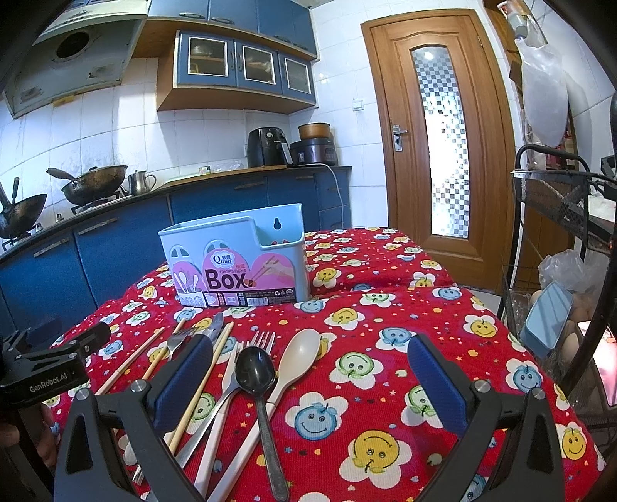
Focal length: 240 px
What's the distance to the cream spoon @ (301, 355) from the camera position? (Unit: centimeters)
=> 17.8 cm
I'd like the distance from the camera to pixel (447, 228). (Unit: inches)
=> 51.2 in
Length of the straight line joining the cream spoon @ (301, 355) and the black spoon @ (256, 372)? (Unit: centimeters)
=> 4.0 cm
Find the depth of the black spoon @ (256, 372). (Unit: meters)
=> 0.153 m
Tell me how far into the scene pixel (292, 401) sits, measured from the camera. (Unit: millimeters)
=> 142 mm
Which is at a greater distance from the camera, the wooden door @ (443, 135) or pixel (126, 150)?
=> the wooden door @ (443, 135)
